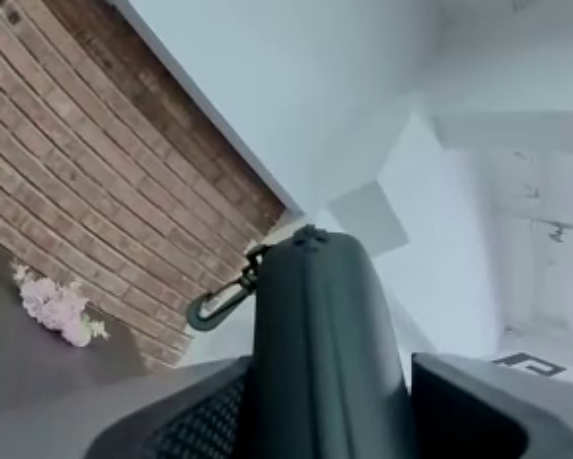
Q: Of point x=119, y=64 and point x=453, y=119, which one is farther from the camera? Reply in plain English.
A: Comparing point x=453, y=119 with point x=119, y=64, the object at greater depth is point x=453, y=119.
Q: Give an estimate of the distance between point x=453, y=119 and point x=253, y=203. Use cm. Roughly is fine. Reply in plain English.
A: The 3D distance between point x=453, y=119 and point x=253, y=203 comes to 96cm.
Q: In the actual world, point x=325, y=178 is how far from point x=119, y=64? Use cm. Roughly is fine. Reply in plain English.
A: From point x=325, y=178 to point x=119, y=64 it is 80cm.
Q: How far is point x=377, y=394 from me, looking through this camera? Use cm. Roughly is fine. Reply in plain English.
A: Looking through the camera, point x=377, y=394 is about 9cm away.
Q: Which is further into the scene, point x=253, y=203 or point x=505, y=192? Reply in plain English.
A: From the camera's viewpoint, the farther of point x=253, y=203 and point x=505, y=192 is point x=505, y=192.
